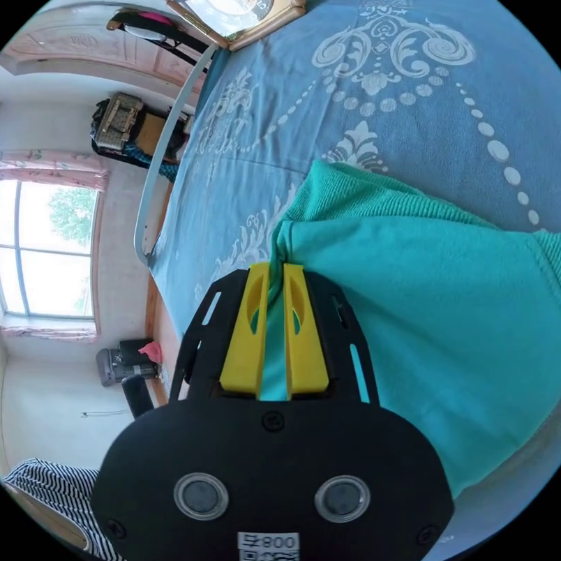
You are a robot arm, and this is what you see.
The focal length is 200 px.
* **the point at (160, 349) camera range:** 351.8 centimeters
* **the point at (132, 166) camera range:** 232.4 centimeters
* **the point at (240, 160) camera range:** 39.1 centimeters
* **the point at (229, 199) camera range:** 41.2 centimeters
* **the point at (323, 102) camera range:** 23.8 centimeters
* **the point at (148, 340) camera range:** 377.8 centimeters
